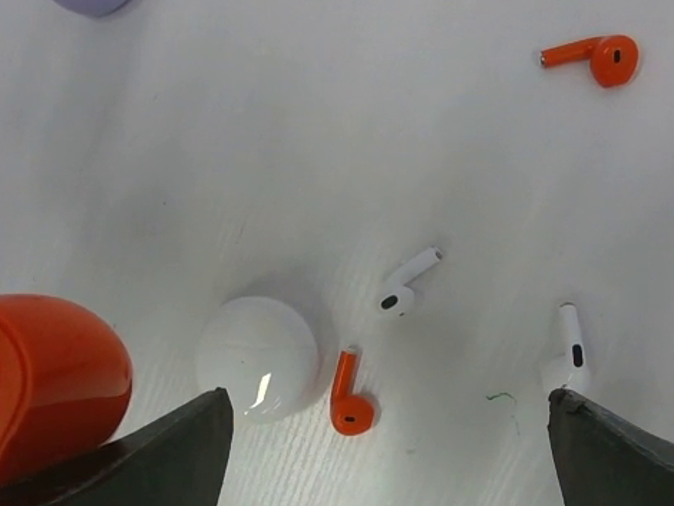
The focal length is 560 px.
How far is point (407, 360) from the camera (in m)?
0.214
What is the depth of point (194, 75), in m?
0.233
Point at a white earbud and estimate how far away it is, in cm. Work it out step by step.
Location: (397, 298)
Endpoints: (386, 314), (426, 248)
Apparent size = sqrt((426 - 386)^2 + (314 - 248)^2) = 77 px
Real size ≈ 2.9 cm
Distance from the camera = focal length * real size / apparent size = 560 * 2.9 / 77 = 21.1 cm
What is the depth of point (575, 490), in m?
0.127
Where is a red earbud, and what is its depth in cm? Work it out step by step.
Location: (353, 413)
Endpoints: (338, 366), (358, 433)
Apparent size = sqrt((358 - 338)^2 + (433 - 366)^2) = 70 px
Real size ≈ 2.7 cm
Distance from the camera = focal length * real size / apparent size = 560 * 2.7 / 70 = 21.6 cm
